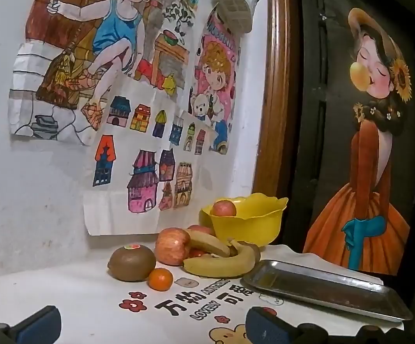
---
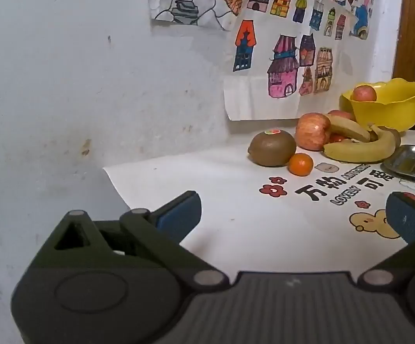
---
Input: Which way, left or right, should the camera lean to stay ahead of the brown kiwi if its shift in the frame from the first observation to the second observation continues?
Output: right
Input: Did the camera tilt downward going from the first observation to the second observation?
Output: yes
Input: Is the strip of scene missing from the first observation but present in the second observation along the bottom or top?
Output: bottom
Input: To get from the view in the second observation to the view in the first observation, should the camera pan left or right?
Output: right
